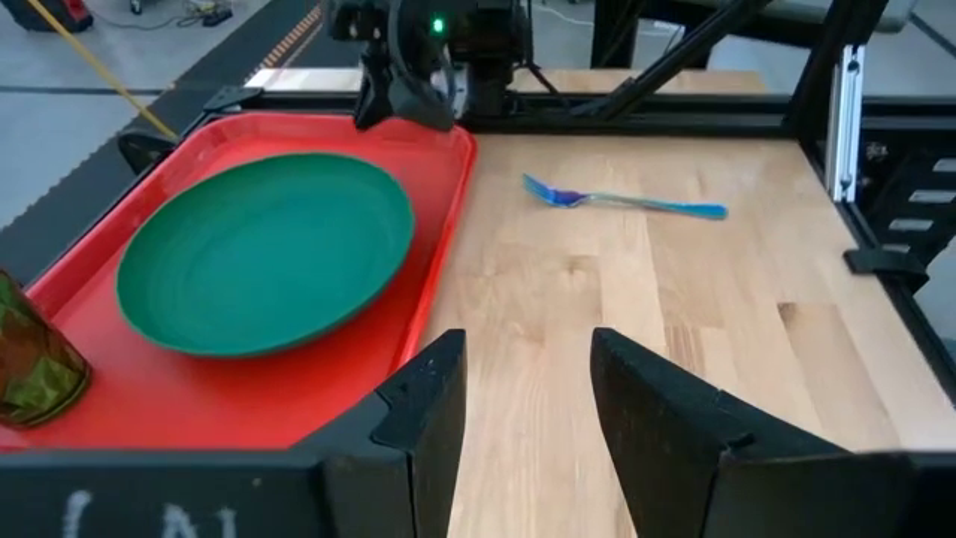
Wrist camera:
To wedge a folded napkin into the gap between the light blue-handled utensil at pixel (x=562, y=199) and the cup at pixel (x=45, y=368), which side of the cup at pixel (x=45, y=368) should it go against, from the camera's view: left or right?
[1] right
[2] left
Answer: 1
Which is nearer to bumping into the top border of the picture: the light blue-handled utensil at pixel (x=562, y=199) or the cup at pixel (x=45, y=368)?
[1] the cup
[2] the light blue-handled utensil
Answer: 2
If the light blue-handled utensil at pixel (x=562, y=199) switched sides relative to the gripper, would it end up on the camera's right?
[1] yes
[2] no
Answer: 2
